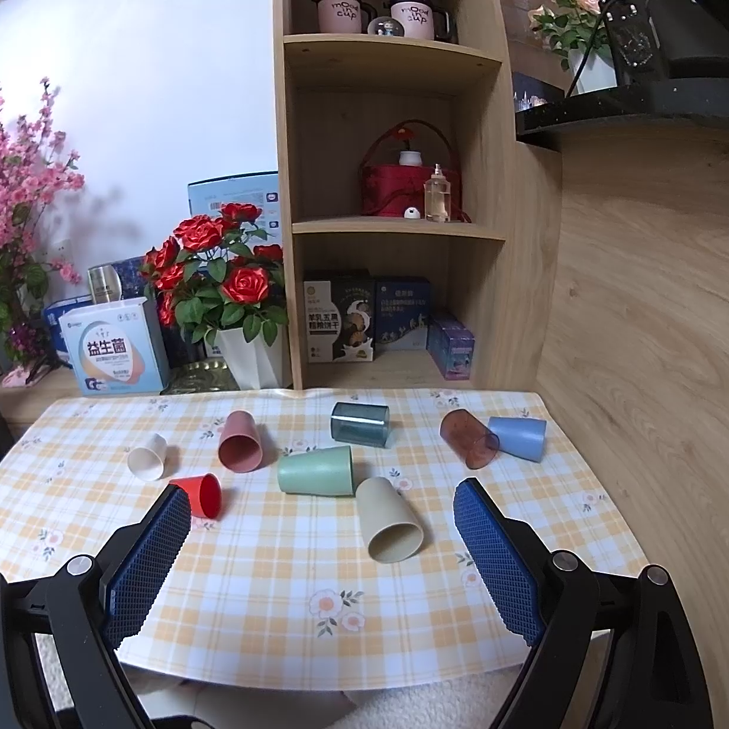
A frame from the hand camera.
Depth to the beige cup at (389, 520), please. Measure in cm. Its depth is about 39.3 cm.
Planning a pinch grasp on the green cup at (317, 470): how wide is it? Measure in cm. Around 6.7 cm across.
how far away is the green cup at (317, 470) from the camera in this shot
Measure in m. The camera is 0.493 m from the green cup at (317, 470).
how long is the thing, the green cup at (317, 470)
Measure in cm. Estimated 10.7 cm.
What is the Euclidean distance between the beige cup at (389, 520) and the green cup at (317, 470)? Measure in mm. approx 135 mm
